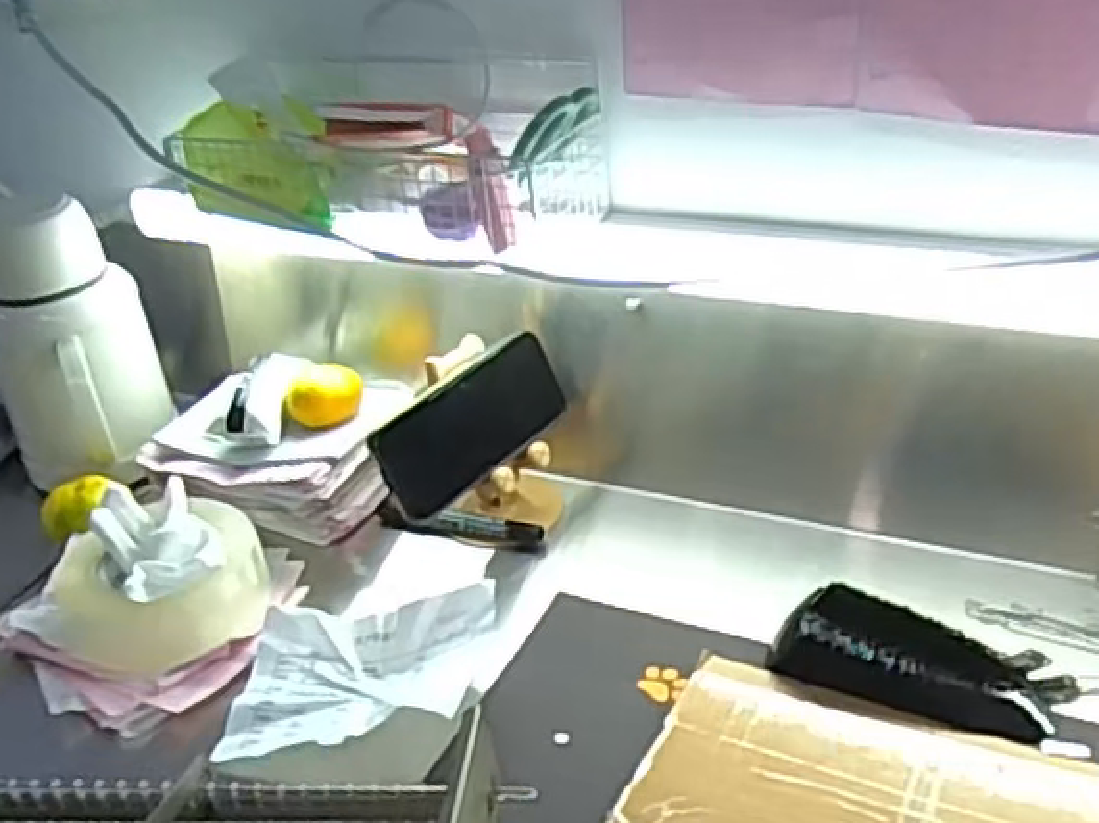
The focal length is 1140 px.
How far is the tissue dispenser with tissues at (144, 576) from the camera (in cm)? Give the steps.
Opposite edges: (43, 592), (272, 592)
Physical span ≈ 15.9 cm
Apparent span = 272 − 43 = 229 px
Depth = focal length × physical span ÷ apparent span = 1140 × 15.9 ÷ 229 = 79.2 cm
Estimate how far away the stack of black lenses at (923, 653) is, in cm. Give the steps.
Opposite edges: (776, 635), (1055, 730)
Physical span ≈ 17.1 cm
Apparent span = √((1055 − 776)² + (730 − 635)²) = 295 px
Depth = focal length × physical span ÷ apparent span = 1140 × 17.1 ÷ 295 = 66.1 cm
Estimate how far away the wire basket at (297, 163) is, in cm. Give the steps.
Opposite edges: (164, 147), (606, 147)
Physical span ≈ 31.1 cm
Apparent span = 606 − 164 = 442 px
Depth = focal length × physical span ÷ apparent span = 1140 × 31.1 ÷ 442 = 80.2 cm
